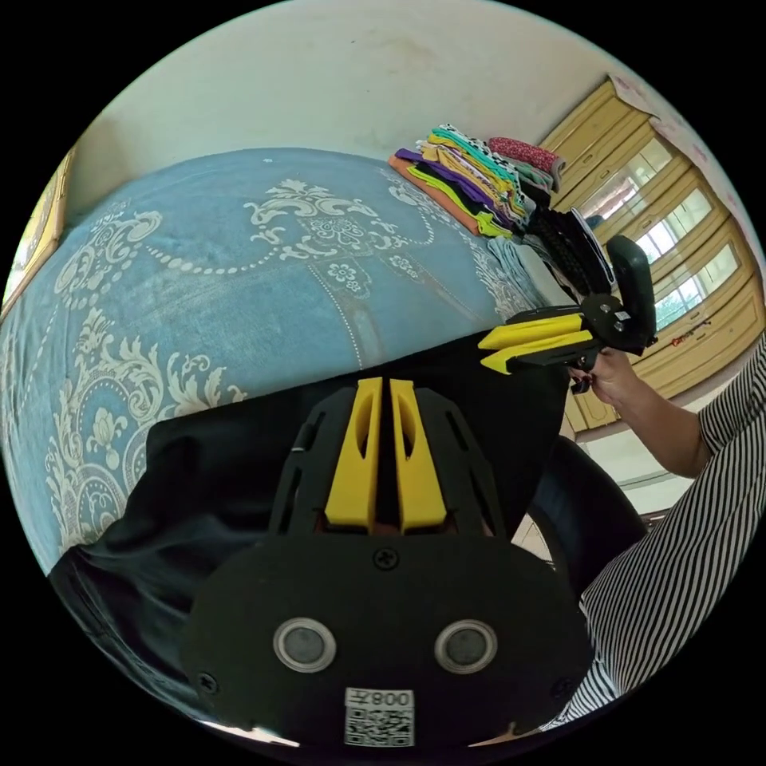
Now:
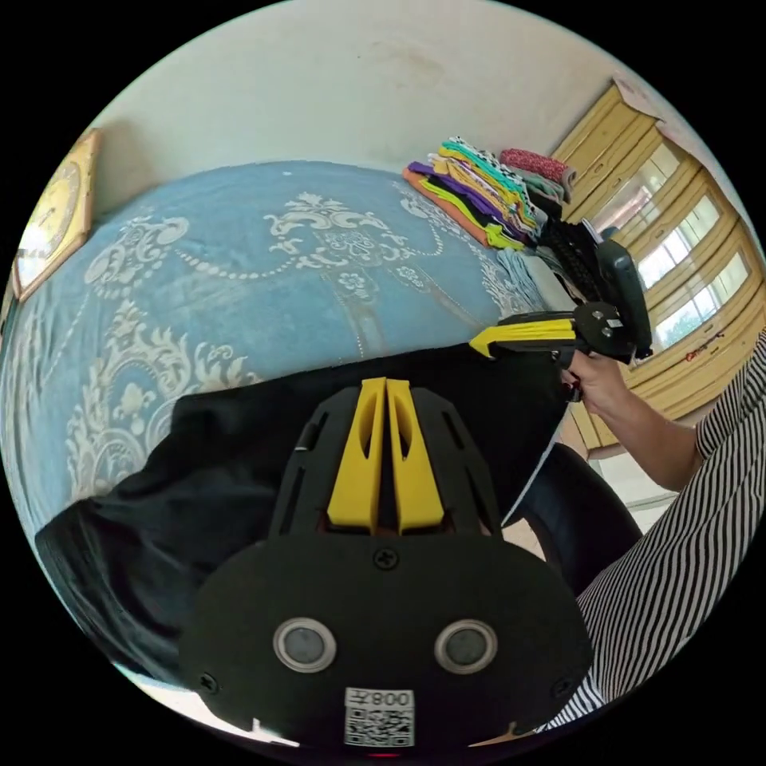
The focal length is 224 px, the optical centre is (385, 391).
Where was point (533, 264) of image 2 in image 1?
[524, 253]
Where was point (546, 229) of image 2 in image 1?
[534, 217]
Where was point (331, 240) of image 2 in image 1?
[317, 228]
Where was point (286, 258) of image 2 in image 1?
[269, 248]
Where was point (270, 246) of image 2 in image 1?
[251, 235]
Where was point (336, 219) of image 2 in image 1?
[322, 206]
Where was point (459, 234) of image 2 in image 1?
[449, 222]
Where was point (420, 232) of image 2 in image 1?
[411, 220]
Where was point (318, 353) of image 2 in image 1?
[310, 358]
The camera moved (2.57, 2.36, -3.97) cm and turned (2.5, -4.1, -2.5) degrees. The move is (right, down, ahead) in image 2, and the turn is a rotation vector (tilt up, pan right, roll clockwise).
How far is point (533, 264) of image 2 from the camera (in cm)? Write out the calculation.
In image 1: (524, 253)
Lens distortion: too large to triangulate
Depth: about 76.1 cm
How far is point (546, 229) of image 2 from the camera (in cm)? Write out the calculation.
In image 1: (534, 217)
Lens distortion: too large to triangulate
Depth: about 97.2 cm
